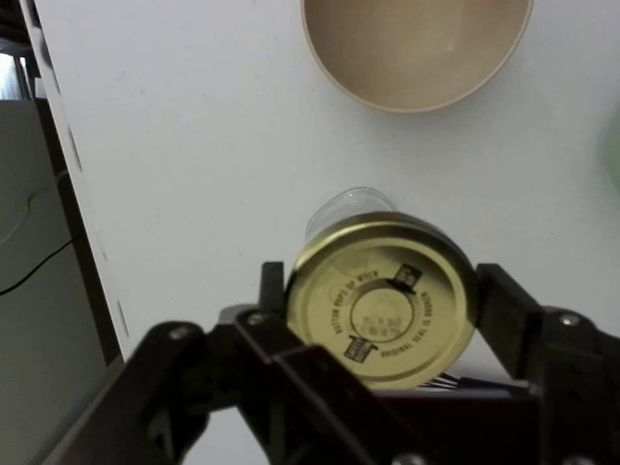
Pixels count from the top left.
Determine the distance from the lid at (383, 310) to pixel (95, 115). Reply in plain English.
roughly 364 mm

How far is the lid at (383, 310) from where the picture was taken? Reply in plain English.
Approximately 166 mm.

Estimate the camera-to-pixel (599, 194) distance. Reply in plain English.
Close to 404 mm.

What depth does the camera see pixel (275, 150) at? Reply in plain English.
Its depth is about 419 mm.

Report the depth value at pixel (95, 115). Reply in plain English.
The camera is 425 mm from pixel (95, 115).

